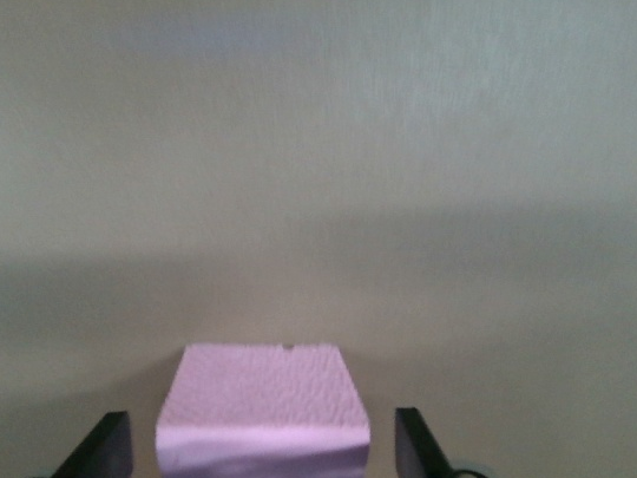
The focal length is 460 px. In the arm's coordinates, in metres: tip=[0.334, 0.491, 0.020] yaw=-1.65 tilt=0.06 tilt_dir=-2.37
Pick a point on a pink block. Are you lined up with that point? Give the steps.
Pink block: pixel (262, 425)
Going straight down, the gripper lands at: (265, 415)
Offset right in the picture: about 0.000 m
Offset up in the picture: about 0.015 m, after correcting for the viewing angle (in raw pixels, the point is below the landing spot)
Picture right, in the arm's axes = (cos(yaw), sin(yaw)) = (cos(-1.65), sin(-1.65)) = (-0.079, -0.997)
Picture up, in the arm's axes = (-sin(yaw), cos(yaw)) = (0.997, -0.079)
Move = offset right * picture right + offset up * picture up = 0.000 * (-0.079, -0.997) + 0.015 * (0.997, -0.079) = (0.015, -0.001) m
Goal = tip + move = (0.334, 0.491) + (0.015, -0.001) = (0.349, 0.490) m
Length of the move = sqrt(0.015^2 + (-0.001)^2) = 0.015 m
Lined up (within 0.02 m)? 0.015 < 0.02, so yes
